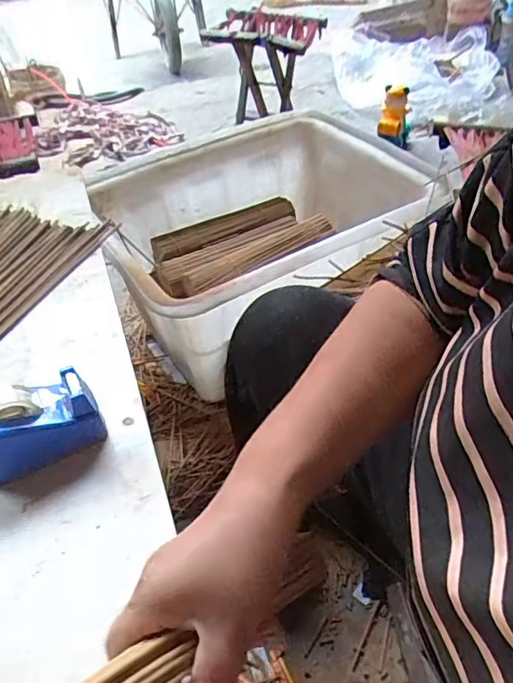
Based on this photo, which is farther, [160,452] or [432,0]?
[432,0]

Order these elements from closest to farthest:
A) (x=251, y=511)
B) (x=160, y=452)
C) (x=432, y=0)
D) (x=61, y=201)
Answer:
1. (x=251, y=511)
2. (x=61, y=201)
3. (x=160, y=452)
4. (x=432, y=0)

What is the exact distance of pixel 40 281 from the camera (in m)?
0.587

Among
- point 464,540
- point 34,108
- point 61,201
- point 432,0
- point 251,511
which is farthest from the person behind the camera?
point 432,0

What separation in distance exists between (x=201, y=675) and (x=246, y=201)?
3.284 feet

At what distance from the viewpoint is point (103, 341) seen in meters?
0.528

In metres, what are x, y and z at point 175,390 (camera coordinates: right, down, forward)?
(-0.155, 0.096, 1.026)

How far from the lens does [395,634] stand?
0.713 metres

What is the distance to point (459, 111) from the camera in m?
1.840

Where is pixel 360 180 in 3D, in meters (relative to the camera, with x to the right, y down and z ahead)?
(0.196, -0.300, 1.054)

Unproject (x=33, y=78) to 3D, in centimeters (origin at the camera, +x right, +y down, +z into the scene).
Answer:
(-81.9, -95.7, 207.2)

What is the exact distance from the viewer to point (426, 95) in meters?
1.751

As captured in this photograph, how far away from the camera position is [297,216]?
1150mm

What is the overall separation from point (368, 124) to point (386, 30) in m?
0.643

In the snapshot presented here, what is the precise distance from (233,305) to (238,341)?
0.268 m

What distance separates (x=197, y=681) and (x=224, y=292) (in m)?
0.580

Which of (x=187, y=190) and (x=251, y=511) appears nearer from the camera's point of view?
(x=251, y=511)

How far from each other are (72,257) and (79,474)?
291 millimetres

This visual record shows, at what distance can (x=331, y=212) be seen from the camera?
3.550 ft

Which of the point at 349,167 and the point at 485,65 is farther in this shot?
the point at 485,65

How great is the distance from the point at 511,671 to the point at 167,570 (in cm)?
15.1

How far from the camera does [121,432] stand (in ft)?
1.467

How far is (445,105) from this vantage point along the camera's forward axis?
1818mm
